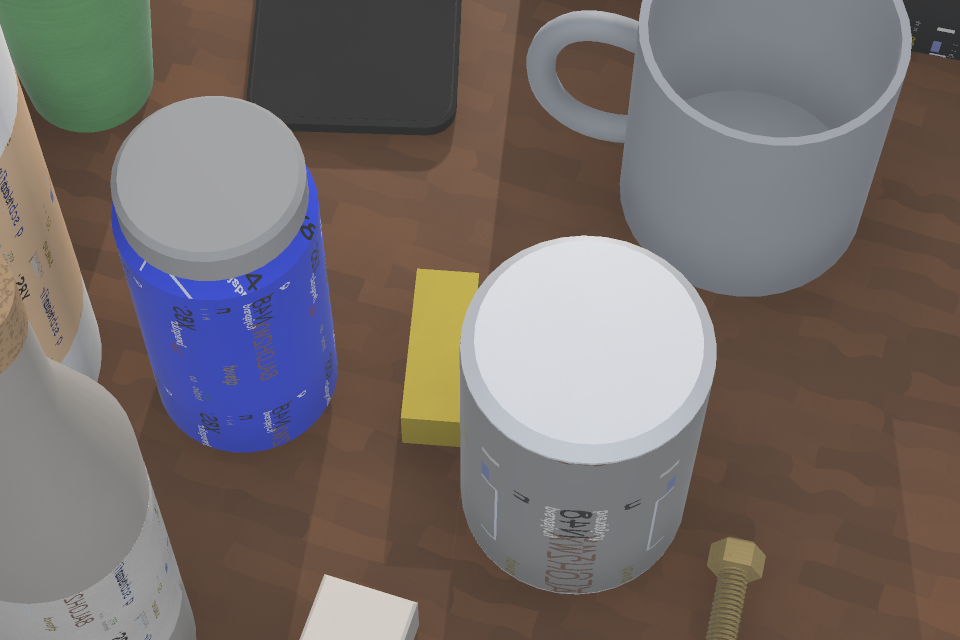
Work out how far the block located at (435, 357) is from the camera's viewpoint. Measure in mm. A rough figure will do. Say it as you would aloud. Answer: Seven hundred twelve millimetres
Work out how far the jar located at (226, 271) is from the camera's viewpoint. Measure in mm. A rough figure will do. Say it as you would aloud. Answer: Six hundred nine millimetres
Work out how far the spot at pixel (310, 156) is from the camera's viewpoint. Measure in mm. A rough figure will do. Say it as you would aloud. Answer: Seven hundred seventy-two millimetres
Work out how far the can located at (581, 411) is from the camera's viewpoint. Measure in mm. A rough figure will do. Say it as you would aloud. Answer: Six hundred two millimetres
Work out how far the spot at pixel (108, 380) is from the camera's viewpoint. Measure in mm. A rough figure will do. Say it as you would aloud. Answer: Seven hundred twenty-nine millimetres
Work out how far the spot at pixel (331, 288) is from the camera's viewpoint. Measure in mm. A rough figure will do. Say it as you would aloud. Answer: Seven hundred forty-seven millimetres
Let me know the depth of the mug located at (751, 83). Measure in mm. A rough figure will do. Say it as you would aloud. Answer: Seven hundred seventy-seven millimetres
